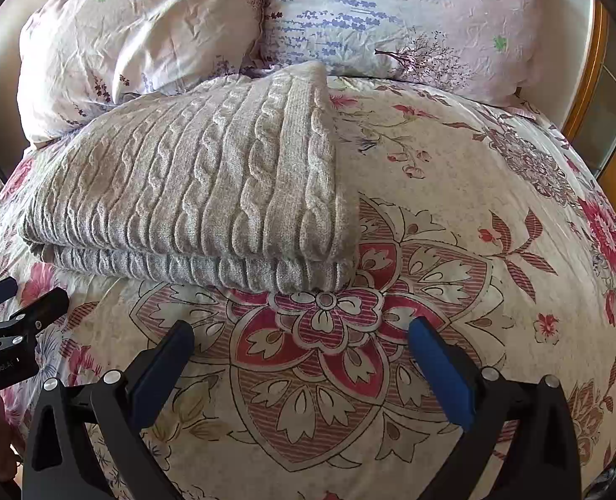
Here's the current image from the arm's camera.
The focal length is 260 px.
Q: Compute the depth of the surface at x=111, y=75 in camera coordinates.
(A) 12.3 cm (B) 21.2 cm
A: B
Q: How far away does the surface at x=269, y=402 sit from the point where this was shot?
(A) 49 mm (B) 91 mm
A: B
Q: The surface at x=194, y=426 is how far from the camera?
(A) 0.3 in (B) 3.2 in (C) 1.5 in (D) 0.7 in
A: B
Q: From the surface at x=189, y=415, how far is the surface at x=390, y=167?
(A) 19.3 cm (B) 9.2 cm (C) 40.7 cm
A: A
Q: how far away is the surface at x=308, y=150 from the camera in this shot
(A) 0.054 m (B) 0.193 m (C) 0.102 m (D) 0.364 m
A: C
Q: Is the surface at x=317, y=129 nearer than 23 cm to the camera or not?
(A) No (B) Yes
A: B
